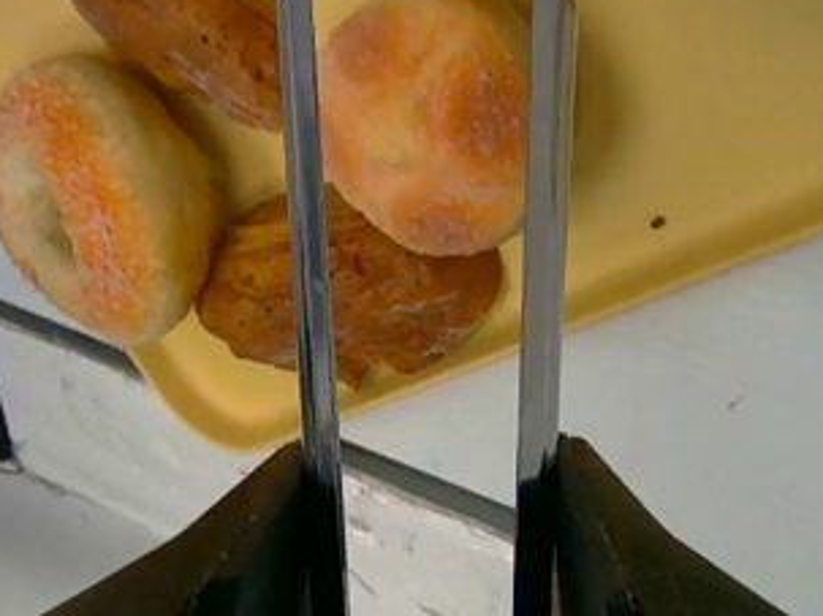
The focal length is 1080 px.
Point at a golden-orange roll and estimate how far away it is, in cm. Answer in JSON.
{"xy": [104, 196], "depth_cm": 29.5}
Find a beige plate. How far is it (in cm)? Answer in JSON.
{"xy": [799, 47], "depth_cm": 22.0}
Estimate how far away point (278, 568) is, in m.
0.11
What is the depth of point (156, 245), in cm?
30.0
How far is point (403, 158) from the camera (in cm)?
24.2
